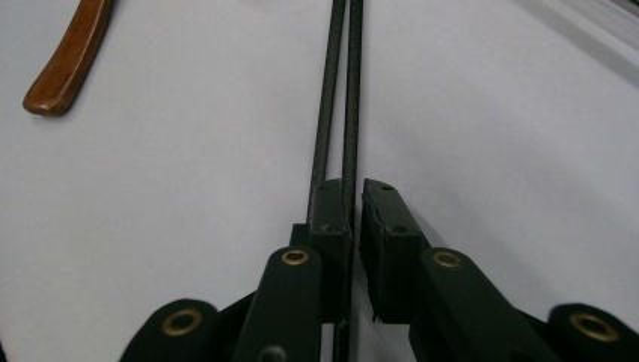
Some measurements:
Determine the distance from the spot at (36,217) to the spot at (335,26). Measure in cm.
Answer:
Measured in 3D, the distance from the spot at (36,217) to the spot at (335,26) is 13.9 cm.
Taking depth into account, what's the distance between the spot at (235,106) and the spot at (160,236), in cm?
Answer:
The distance from the spot at (235,106) to the spot at (160,236) is 5.7 cm.
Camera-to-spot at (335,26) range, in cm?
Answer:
The image puts the spot at (335,26) at a depth of 14.2 cm.
